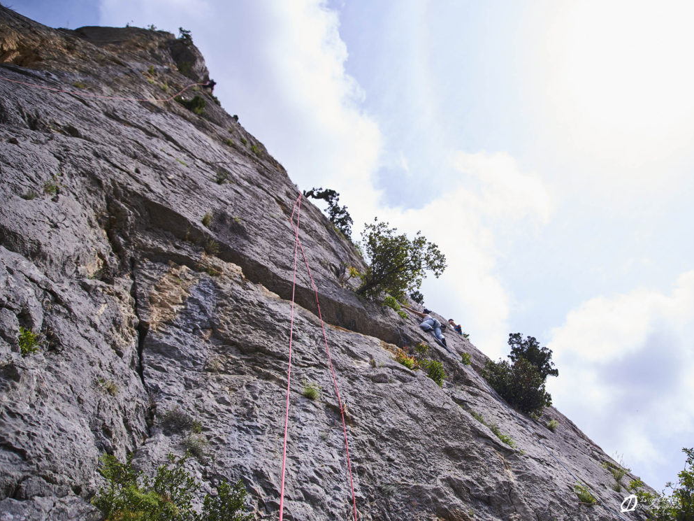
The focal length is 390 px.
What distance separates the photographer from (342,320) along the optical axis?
9539mm

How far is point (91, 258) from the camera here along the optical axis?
17.7ft

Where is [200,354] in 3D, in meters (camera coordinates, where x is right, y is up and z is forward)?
(-2.16, -1.37, 5.69)

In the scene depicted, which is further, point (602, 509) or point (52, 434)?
point (602, 509)

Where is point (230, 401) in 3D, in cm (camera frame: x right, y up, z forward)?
(-159, -193, 531)

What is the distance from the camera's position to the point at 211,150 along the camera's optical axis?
11.2 meters

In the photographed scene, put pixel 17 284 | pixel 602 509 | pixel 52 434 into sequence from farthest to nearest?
pixel 602 509 > pixel 17 284 > pixel 52 434

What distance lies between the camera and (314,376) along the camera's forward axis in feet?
22.0

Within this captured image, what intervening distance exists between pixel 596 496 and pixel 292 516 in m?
7.39

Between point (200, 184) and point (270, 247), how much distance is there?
2.13 metres

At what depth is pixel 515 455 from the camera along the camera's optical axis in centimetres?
770

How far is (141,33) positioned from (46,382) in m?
18.1

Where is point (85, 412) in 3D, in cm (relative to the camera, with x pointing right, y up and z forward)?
(-260, -152, 385)

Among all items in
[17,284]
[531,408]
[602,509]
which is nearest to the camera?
[17,284]

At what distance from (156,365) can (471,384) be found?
866cm

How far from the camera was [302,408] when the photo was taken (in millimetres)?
5894

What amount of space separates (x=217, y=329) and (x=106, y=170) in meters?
3.42

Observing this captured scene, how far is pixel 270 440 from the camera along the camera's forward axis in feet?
16.6

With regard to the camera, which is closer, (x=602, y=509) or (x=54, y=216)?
(x=54, y=216)

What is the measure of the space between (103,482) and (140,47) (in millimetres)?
16995

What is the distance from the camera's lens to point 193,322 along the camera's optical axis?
238 inches

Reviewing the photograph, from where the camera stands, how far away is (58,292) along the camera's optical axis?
4476mm

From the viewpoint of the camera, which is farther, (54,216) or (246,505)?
(54,216)
